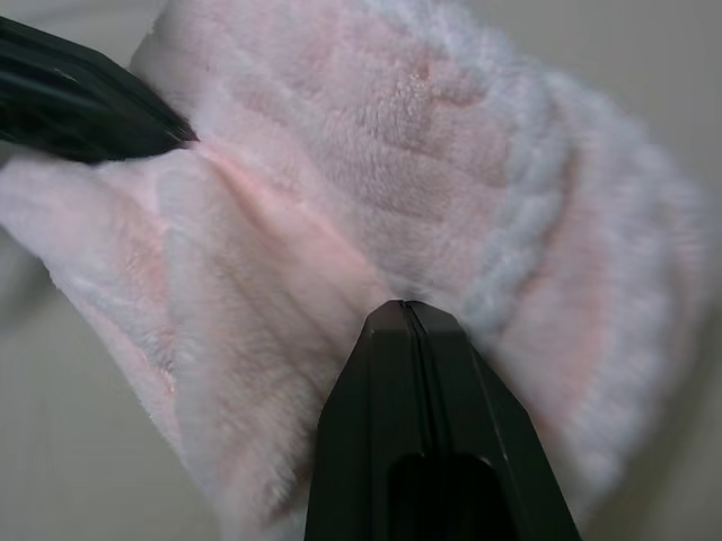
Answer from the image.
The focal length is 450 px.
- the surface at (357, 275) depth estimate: 9.0 centimetres
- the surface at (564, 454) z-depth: 7.6 centimetres
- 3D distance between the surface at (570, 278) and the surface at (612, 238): 1.1 centimetres
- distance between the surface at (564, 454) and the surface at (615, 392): 1.4 centimetres
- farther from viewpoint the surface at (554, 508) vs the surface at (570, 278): The surface at (570, 278)
